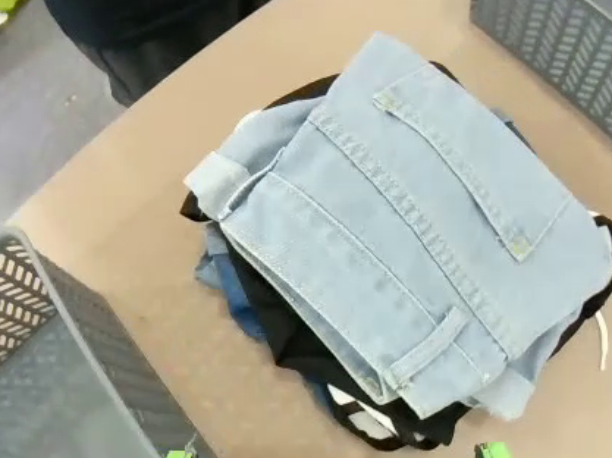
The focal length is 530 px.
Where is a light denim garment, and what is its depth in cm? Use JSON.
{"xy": [416, 234], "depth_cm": 29.4}
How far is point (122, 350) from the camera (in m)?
0.376
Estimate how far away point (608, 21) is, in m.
0.322
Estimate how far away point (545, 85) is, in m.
0.447
